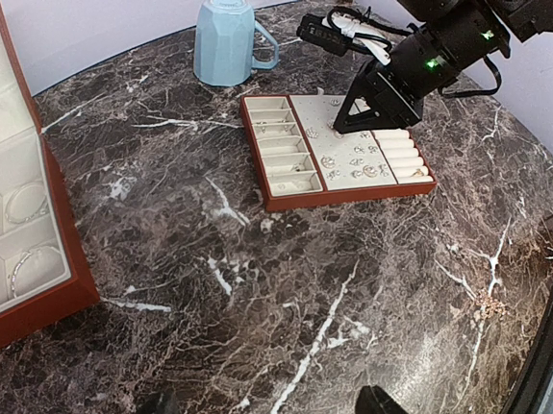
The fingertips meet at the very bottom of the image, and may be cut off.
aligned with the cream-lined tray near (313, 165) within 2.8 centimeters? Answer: no
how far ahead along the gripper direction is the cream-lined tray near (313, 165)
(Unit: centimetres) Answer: 27.8 centimeters
